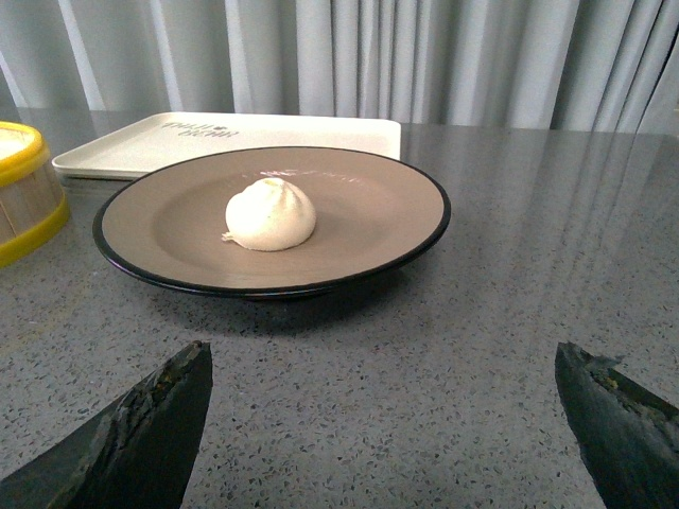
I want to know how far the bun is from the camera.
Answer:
roughly 0.264 metres
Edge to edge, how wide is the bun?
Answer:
roughly 0.058 metres
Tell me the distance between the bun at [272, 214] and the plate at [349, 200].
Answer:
roughly 0.084 metres
